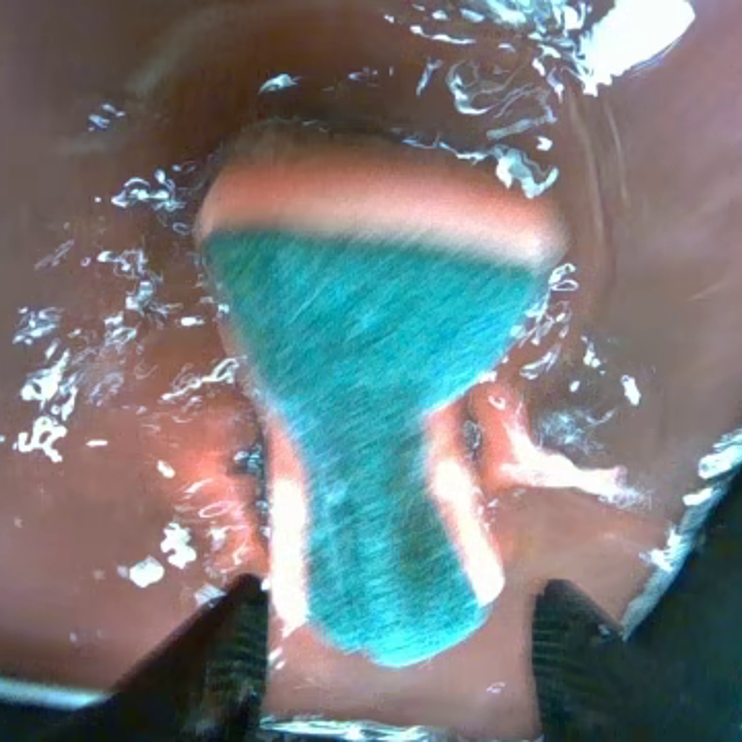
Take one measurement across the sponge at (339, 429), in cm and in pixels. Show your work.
True size ~ 7.3 cm
Endpoints: (307, 592), (395, 152)
Apparent size = sqrt((395 - 307)**2 + (592 - 152)**2) = 449 px
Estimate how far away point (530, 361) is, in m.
0.13
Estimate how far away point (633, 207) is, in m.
0.12
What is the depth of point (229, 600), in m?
0.08
